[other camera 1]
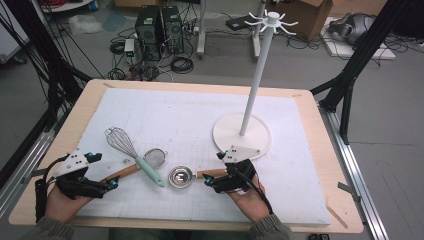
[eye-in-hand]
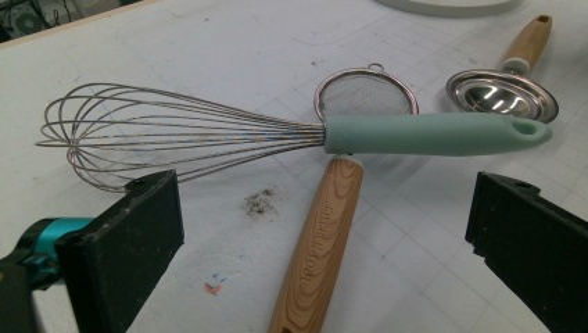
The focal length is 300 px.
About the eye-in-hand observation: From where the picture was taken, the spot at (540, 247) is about 7.3 centimeters away.
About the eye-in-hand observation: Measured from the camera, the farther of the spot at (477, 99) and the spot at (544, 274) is the spot at (477, 99).
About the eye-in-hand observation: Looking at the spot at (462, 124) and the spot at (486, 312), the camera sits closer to the spot at (486, 312).
